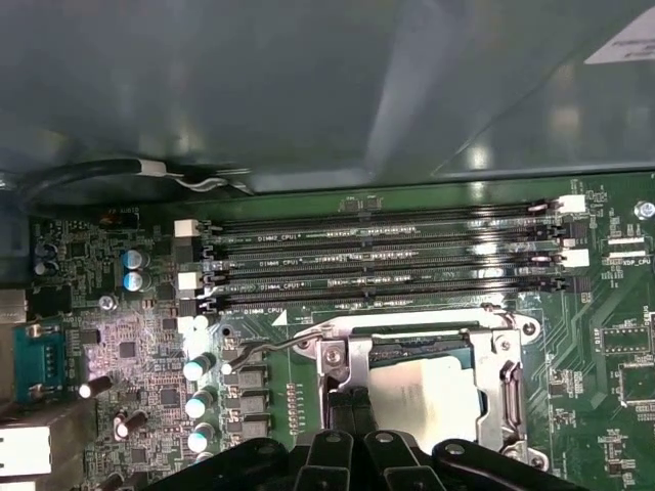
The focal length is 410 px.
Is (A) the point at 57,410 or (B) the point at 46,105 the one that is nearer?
(B) the point at 46,105

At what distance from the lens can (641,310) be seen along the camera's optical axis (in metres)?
0.17

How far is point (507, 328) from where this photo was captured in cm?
16.5

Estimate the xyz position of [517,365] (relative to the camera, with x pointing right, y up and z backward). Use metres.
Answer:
(0.077, -0.047, -0.163)

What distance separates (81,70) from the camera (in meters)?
0.07

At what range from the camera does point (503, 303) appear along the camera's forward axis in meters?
0.17

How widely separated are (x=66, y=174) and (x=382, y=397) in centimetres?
13.5

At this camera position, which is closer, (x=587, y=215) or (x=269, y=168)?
(x=269, y=168)

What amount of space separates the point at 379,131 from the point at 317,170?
0.158ft

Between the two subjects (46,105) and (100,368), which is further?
(100,368)

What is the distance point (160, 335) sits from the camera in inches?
6.74

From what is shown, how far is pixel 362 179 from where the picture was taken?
16.4 cm

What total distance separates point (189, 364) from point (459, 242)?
0.395 ft

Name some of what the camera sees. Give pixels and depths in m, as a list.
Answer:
- chip (425, 405): 0.162 m
- metal cover (342, 360): 0.164 m

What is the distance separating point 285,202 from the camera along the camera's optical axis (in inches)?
6.70

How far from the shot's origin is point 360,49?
0.07 meters

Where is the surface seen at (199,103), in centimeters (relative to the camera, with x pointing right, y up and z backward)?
(-2.6, 3.1, -8.5)

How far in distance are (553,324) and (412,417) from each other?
70 mm
